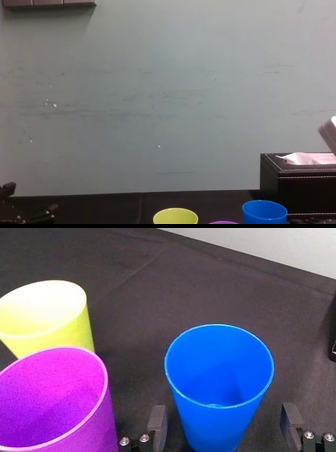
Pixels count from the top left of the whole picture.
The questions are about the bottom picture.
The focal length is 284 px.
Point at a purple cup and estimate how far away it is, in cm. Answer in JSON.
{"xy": [47, 413], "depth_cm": 18.9}
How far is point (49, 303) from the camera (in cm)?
22.7
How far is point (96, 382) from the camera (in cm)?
18.3
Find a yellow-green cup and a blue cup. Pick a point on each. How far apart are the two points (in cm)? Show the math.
Yellow-green cup: pixel (40, 317), depth ≈ 22.8 cm
Blue cup: pixel (219, 388), depth ≈ 22.5 cm
Difference in the image plane ≈ 15.6 cm
Depth difference = 22.8 − 22.5 = 0.3 cm
Straight-line distance = √(difference in the image plane² + depth difference²) = √(15.6² + 0.3²) = 15.6 cm
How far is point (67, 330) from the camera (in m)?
0.190
